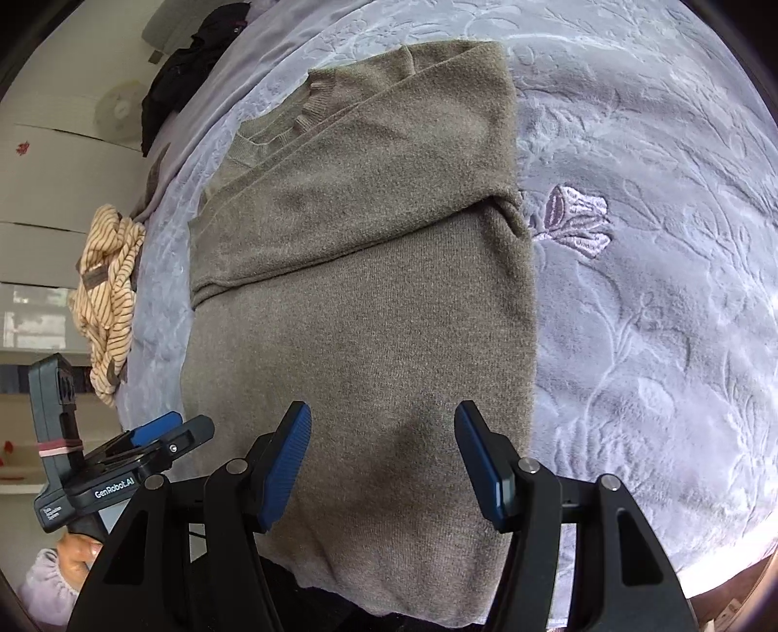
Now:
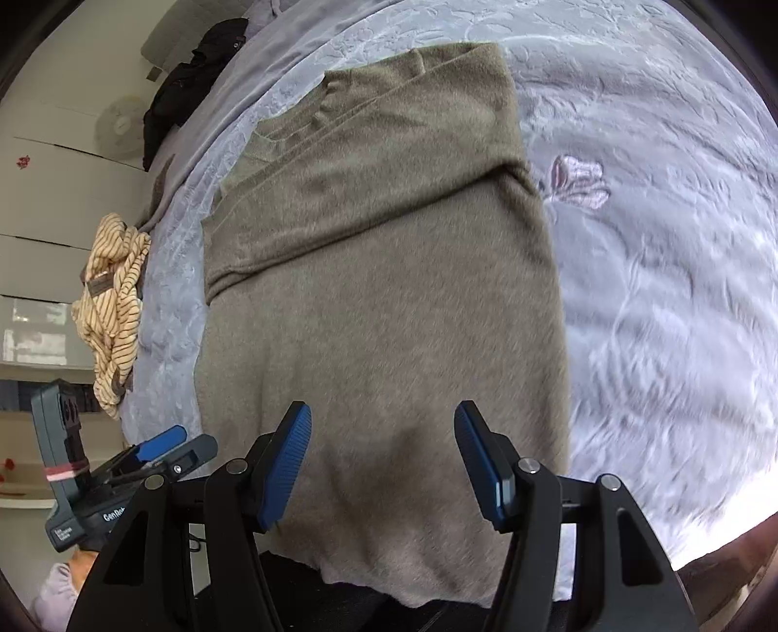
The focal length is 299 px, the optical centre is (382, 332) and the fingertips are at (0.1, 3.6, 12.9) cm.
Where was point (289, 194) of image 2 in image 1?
[267, 207]
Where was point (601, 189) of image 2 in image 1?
[602, 231]
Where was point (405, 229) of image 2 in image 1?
[378, 262]
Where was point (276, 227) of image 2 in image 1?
[254, 242]
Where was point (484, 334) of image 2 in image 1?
[445, 395]
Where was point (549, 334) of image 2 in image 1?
[515, 405]
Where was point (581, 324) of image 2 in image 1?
[553, 392]
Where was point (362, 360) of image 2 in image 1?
[325, 403]
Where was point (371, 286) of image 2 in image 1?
[340, 322]
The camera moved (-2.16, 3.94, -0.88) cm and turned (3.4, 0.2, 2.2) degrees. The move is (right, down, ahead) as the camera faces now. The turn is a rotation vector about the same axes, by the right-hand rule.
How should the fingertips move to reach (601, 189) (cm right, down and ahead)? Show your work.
Same point in image 1: (602, 231)
Lens distortion: too large to triangulate
Depth ≈ 14.0 cm
Right of the camera ≈ 14.4 cm
Down from the camera ≈ -9.4 cm
Offset = (right, down, depth) - fingertips = (14.4, -9.4, 14.0) - (0.1, 3.6, 12.9) = (14.3, -13.0, 1.1) cm
If I closed now, would that point be between the fingertips? no
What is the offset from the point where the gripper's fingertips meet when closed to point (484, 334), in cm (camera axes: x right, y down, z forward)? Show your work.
Same point in image 1: (445, 395)
Lens distortion: small
Without the rotation = (445, 395) rotated by (-3.4, -0.2, -2.2) degrees = (448, 411)
Parallax in y = 411 - 334 = 77 px
Pixels from centre = 411 - 332 = 79 px
Depth = (focal length · move down - pixels from centre · move ahead) / parallax = (299 · 3.94 - 79 · (-0.88)) / 77 = (1178.06 - (-69.52)) / 77 = 1247.58 / 77 = 16.2 cm
Right of the camera ≈ 5.7 cm
Down from the camera ≈ 0.1 cm
Offset = (right, down, depth) - fingertips = (5.7, 0.1, 16.2) - (0.1, 3.6, 12.9) = (5.6, -3.5, 3.3) cm
If I closed now, would that point be between the fingertips? no
